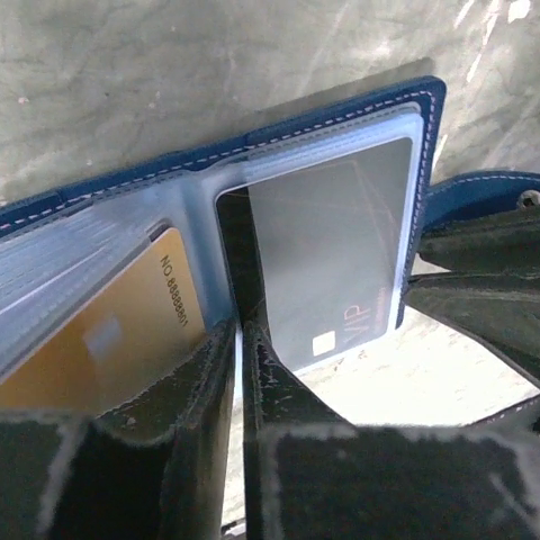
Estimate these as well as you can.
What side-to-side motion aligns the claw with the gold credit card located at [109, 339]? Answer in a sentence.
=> The off-center distance of the gold credit card located at [109, 339] from the gripper centerline is 0.034 metres to the left.
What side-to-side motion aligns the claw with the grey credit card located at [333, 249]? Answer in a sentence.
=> The left-right offset of the grey credit card located at [333, 249] with respect to the end effector is 0.029 metres to the right.
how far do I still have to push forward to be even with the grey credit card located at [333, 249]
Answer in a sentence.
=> The grey credit card located at [333, 249] lies ahead of the gripper tips, along the gripper axis, by 0.018 metres.
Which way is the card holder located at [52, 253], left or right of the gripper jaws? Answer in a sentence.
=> To grasp the card holder located at [52, 253], the jaws have to slide left.
